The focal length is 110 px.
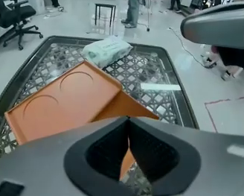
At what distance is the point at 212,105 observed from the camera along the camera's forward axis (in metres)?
1.148

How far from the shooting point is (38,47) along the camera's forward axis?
0.406m

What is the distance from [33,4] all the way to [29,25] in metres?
0.738

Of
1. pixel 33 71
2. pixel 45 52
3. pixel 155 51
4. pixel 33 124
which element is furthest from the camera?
pixel 155 51

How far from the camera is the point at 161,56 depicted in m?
0.492

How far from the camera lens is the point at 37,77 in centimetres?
34.3

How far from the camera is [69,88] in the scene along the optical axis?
259 millimetres

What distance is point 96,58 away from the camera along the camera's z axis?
36.2cm

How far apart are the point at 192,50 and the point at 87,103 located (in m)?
2.147

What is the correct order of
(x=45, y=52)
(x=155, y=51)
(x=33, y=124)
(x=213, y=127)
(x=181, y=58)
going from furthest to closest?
(x=181, y=58) > (x=213, y=127) > (x=155, y=51) > (x=45, y=52) > (x=33, y=124)

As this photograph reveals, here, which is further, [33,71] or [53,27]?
[53,27]

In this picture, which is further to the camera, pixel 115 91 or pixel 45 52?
pixel 45 52

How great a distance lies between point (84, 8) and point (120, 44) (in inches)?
114.32

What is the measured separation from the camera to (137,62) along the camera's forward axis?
0.459 meters

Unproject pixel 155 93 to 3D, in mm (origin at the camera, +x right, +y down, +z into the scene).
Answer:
(118, -12, 389)

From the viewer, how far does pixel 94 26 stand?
1779 mm

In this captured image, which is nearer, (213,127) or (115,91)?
(115,91)

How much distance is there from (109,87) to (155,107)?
17.1 cm

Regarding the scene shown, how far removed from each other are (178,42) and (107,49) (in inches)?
78.74

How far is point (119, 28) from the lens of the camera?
182.1cm

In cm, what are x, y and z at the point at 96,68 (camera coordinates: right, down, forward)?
(-6.7, -7.5, 28.7)

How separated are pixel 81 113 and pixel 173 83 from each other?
1.142ft

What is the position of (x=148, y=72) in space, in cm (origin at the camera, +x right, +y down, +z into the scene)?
(10.7, -9.8, 43.8)
